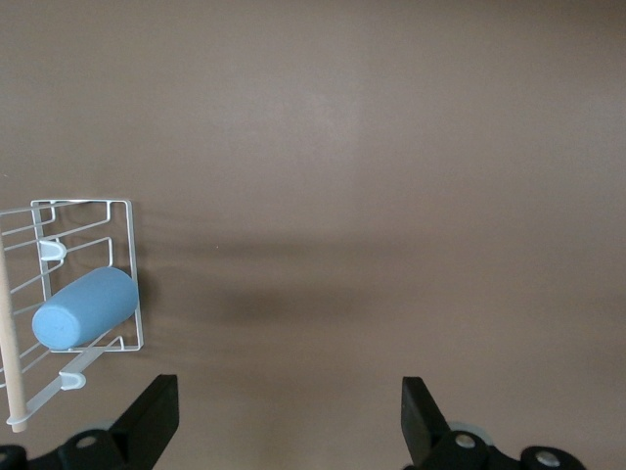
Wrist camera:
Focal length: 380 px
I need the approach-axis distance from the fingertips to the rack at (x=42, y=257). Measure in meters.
0.234 meters
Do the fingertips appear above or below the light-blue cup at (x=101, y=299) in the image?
below
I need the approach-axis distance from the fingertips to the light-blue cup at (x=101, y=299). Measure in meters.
0.283 meters
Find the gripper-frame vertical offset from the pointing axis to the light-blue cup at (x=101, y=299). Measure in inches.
down 1.3 inches
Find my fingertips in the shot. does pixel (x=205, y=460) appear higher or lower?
lower
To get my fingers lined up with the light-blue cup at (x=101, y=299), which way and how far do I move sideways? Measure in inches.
left 9.7 inches
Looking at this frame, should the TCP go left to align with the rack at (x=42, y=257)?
yes
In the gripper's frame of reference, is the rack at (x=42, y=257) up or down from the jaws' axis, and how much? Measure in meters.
up 0.023 meters
